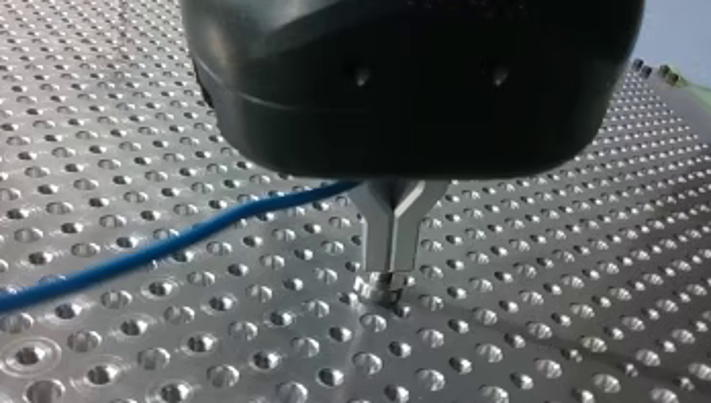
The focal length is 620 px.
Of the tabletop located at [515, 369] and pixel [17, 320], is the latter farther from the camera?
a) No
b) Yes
a)
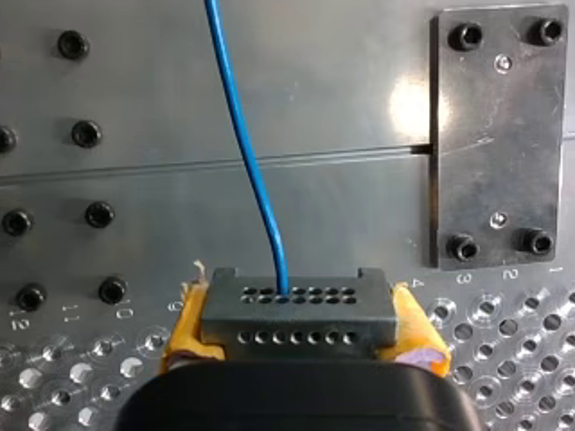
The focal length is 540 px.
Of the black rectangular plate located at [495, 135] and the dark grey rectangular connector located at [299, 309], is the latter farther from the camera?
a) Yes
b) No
b)
